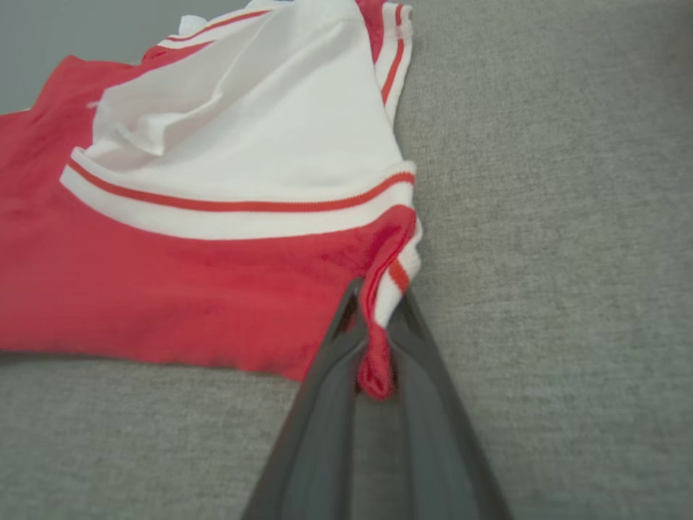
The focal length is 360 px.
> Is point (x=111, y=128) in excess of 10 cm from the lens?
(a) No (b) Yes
b
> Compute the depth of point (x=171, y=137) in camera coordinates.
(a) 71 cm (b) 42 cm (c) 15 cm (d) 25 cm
c
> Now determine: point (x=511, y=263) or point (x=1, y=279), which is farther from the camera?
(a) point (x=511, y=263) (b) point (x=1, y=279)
b
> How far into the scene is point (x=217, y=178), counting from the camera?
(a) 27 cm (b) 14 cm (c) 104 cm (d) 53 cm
b
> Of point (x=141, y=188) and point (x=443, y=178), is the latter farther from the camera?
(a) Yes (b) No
b
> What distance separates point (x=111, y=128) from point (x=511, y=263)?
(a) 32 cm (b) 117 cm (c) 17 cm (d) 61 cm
c
